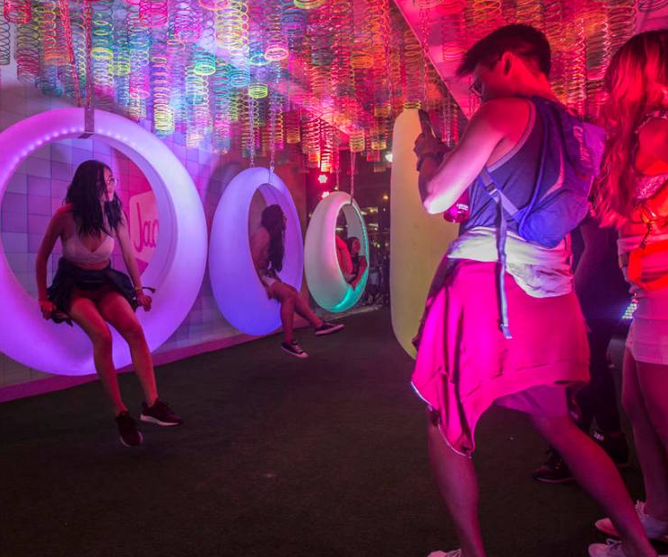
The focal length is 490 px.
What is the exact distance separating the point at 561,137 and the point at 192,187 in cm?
333

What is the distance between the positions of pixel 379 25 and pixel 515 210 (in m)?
2.55

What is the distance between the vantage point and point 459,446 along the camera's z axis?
1.23m

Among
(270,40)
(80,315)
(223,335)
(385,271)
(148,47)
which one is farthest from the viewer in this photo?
(385,271)

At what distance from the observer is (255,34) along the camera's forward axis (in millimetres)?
3542

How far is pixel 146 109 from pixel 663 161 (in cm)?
460

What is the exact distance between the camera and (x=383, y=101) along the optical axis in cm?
502

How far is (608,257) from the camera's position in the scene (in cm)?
206

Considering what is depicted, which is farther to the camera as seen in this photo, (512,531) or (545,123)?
(512,531)

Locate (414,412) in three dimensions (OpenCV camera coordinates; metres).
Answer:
(0.50, 0.83, 3.08)

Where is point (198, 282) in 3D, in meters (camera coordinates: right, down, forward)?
(-1.11, 0.03, 4.07)

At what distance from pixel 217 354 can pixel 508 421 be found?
354 centimetres

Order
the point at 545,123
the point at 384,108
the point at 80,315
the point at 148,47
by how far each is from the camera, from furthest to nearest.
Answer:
1. the point at 384,108
2. the point at 148,47
3. the point at 80,315
4. the point at 545,123

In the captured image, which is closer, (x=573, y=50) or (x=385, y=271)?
(x=573, y=50)

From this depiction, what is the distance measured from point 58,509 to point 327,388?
2086mm

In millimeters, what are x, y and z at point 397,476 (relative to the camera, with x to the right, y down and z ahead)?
(273, 844, 2133)

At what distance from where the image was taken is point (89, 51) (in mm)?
2527

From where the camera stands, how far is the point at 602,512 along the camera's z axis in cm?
179

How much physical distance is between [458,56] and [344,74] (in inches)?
37.3

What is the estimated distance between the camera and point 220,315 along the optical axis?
20.4 feet

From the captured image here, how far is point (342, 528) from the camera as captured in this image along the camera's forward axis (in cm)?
172

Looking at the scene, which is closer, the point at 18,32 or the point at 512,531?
the point at 512,531

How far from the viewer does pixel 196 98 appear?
431 cm
